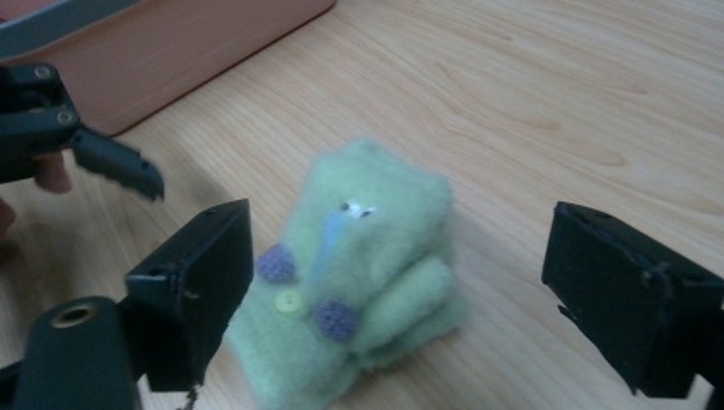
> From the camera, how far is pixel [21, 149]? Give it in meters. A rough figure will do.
0.15
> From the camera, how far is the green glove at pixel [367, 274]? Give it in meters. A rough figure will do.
0.15
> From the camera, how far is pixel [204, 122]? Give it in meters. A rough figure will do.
0.27
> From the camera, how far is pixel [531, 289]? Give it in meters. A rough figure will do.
0.18
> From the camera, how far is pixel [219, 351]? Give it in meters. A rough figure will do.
0.18
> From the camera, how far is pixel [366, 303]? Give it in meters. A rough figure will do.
0.15
